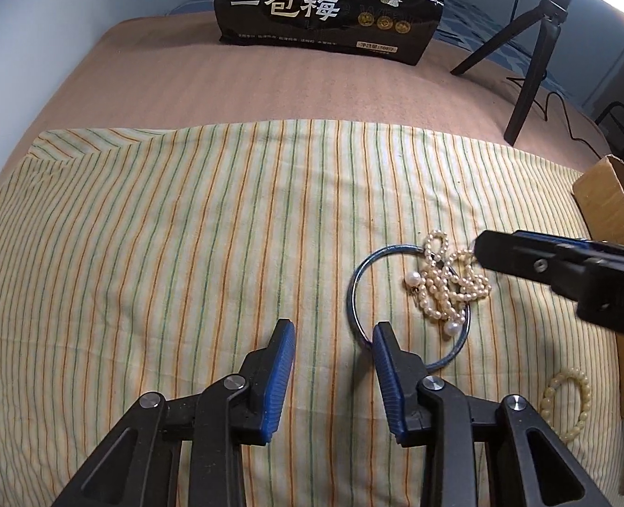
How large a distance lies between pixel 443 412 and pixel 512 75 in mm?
519

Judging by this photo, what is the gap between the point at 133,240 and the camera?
13.0 cm

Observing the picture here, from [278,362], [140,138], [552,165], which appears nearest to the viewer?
[278,362]

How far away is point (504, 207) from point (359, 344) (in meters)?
0.15

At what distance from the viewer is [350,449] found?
0.10 metres

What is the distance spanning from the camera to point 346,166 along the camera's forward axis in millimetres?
166

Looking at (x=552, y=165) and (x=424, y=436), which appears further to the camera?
(x=552, y=165)

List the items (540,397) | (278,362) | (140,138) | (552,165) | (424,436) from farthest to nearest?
(552,165) → (140,138) → (540,397) → (278,362) → (424,436)

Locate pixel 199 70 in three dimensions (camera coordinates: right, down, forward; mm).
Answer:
(-106, -166, 207)

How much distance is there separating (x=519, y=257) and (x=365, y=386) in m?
0.09

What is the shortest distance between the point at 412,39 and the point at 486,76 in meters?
0.16

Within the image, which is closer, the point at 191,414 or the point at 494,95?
the point at 191,414

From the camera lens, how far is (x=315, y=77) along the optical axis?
0.21 metres

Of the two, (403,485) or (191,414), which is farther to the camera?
(403,485)

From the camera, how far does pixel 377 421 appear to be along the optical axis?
108 mm

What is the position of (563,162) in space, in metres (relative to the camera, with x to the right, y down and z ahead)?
(0.294, -0.111, 0.225)

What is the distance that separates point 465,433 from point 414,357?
0.128 feet

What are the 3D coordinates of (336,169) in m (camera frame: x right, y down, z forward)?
(0.014, -0.050, 0.164)

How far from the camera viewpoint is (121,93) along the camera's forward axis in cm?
18.9

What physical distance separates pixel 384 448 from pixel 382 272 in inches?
3.39

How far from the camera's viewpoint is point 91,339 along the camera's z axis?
106 millimetres

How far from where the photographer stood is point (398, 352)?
93 millimetres

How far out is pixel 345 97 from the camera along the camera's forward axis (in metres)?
0.20
